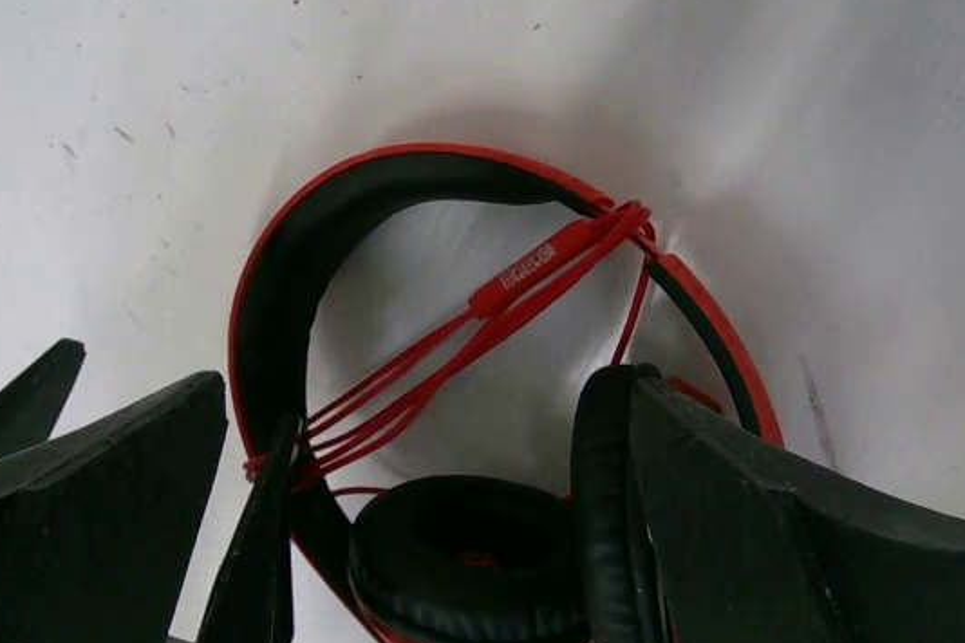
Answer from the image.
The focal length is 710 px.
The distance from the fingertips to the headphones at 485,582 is 9 centimeters.
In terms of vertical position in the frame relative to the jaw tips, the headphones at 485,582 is further down.
